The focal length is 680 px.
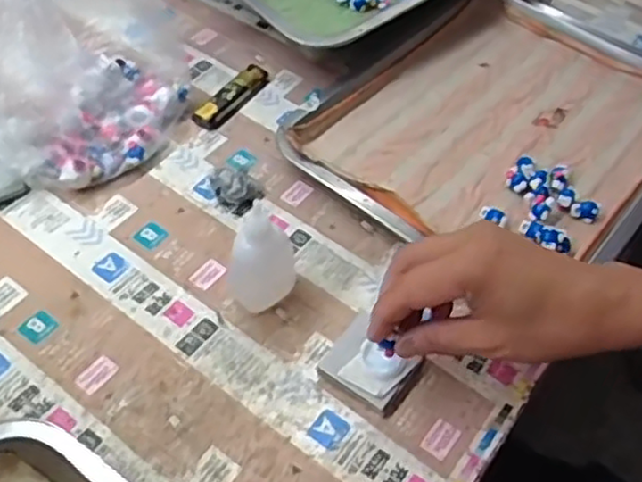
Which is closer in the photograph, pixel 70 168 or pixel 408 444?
pixel 408 444

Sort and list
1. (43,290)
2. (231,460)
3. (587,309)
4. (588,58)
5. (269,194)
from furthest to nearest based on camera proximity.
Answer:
1. (588,58)
2. (269,194)
3. (43,290)
4. (231,460)
5. (587,309)

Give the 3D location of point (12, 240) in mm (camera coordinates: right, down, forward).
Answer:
(-214, -1, 489)

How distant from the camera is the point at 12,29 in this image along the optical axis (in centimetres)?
49.2

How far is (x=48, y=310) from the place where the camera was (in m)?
0.455

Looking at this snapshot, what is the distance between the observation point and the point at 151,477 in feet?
1.269

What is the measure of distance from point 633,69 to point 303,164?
0.307 metres

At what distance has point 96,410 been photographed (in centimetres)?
41.3

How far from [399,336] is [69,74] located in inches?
12.87

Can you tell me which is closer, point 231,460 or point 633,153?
point 231,460

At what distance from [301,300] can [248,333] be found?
0.138 feet

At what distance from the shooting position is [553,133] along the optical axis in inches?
21.56

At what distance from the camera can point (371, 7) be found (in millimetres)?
614

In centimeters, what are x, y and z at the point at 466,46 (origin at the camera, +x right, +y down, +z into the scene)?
(13.3, -17.7, 61.3)

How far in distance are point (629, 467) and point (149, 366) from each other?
897 millimetres

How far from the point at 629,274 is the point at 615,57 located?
1.003 feet

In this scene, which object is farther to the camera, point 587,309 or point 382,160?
point 382,160

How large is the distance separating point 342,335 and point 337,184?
0.116 m

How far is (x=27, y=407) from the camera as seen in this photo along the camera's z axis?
413 millimetres

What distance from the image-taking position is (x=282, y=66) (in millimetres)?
602

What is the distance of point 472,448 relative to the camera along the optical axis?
15.63 inches

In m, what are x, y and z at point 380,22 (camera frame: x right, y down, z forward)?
(0.049, -0.179, 0.555)

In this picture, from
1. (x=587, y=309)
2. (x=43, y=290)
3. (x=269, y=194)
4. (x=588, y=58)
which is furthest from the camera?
(x=588, y=58)
